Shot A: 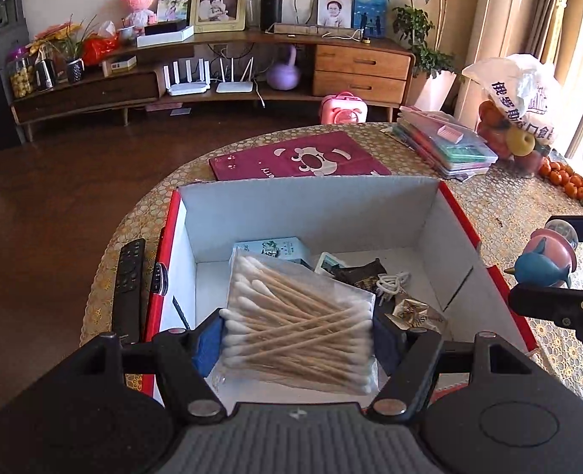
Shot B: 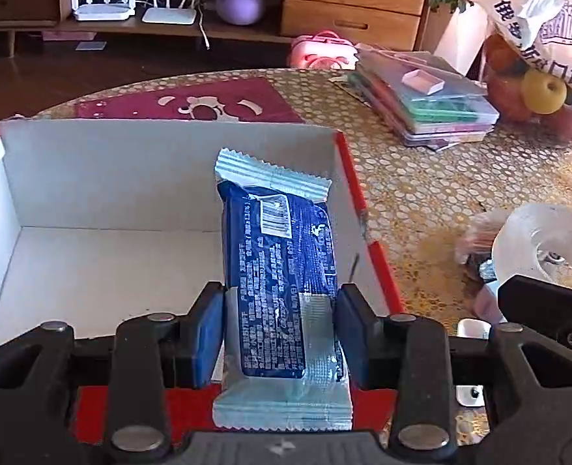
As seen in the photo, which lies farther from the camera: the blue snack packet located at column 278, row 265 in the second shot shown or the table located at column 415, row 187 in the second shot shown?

the table

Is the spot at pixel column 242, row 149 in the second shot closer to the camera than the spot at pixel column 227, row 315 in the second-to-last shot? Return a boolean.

false

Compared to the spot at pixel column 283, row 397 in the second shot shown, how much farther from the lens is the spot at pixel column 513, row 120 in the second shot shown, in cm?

51 cm

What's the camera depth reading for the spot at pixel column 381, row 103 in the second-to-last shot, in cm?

159 cm

